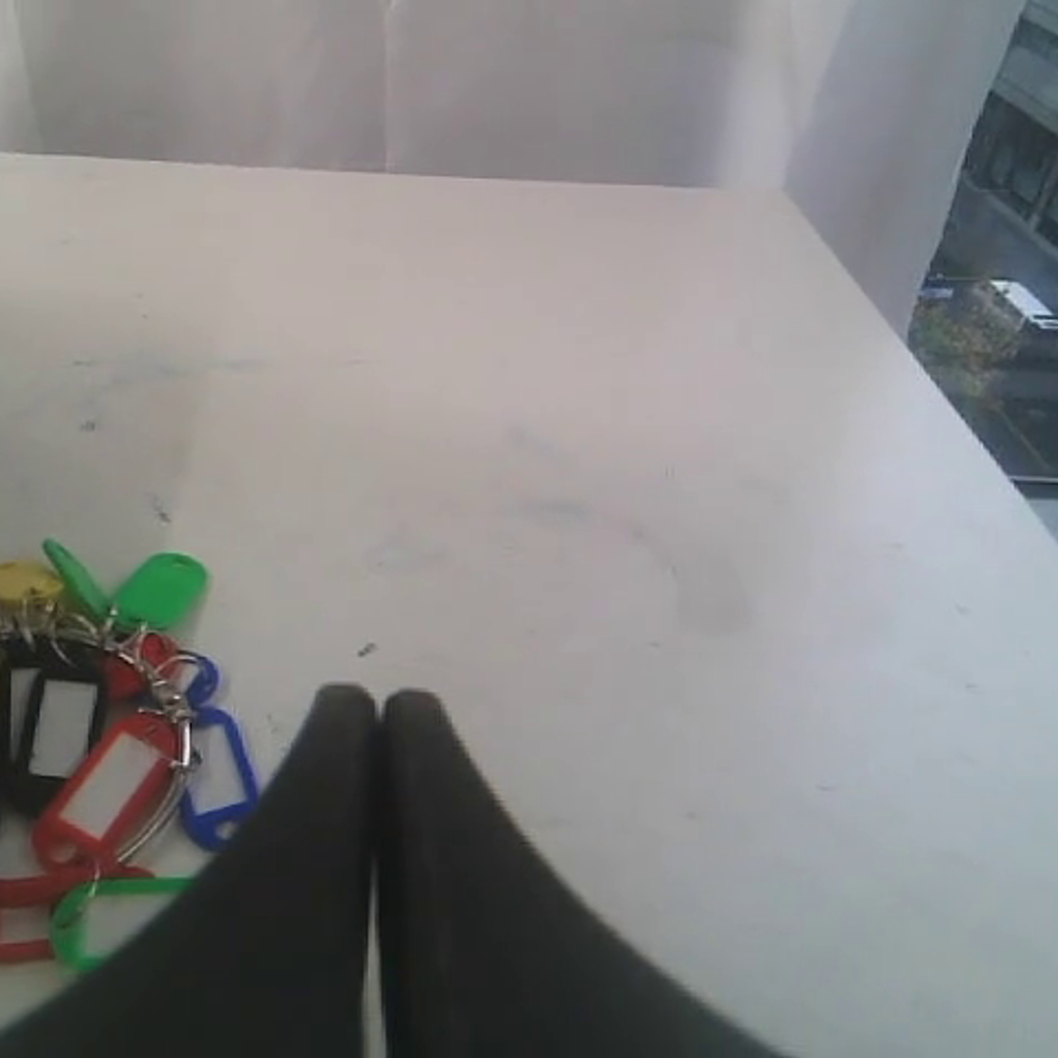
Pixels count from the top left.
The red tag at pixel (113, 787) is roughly 2.3 cm across.
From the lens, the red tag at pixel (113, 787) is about 29.9 cm away.
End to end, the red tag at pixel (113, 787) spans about 4.9 cm.
